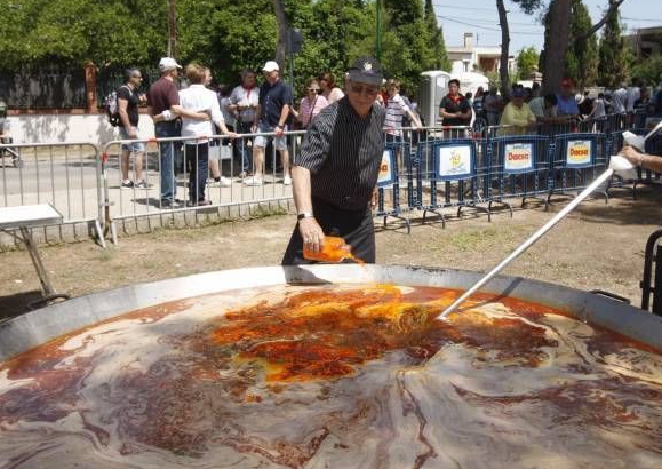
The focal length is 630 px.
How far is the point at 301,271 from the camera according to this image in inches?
131

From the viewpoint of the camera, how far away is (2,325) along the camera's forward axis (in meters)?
2.58

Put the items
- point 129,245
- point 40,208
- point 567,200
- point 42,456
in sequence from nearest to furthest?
point 42,456 → point 40,208 → point 129,245 → point 567,200

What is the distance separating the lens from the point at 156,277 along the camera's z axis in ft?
22.3

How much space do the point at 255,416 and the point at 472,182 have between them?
8301 millimetres

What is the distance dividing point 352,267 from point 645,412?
1.63 m

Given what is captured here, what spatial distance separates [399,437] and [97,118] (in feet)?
75.3

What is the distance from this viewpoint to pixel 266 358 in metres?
2.53

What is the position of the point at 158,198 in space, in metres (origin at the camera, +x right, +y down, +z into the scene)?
(-2.62, -0.56, 9.78)

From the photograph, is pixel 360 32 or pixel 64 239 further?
pixel 360 32

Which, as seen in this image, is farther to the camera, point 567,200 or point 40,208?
point 567,200

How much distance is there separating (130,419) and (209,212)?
727 cm

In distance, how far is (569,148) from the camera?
1053 cm

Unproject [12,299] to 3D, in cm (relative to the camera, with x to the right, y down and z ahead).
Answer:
(-300, 60, 620)

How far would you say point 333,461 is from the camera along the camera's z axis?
72.2 inches

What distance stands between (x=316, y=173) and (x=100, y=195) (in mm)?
5238

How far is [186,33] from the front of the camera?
3005 cm

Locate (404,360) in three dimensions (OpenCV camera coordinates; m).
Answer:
(0.29, 0.49, 2.50)

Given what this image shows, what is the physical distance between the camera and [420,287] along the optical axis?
130 inches

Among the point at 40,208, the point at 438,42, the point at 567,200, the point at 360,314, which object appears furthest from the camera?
the point at 438,42

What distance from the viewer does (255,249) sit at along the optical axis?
788 cm

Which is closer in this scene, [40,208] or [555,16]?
[40,208]

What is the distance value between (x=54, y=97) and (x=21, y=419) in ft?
75.9
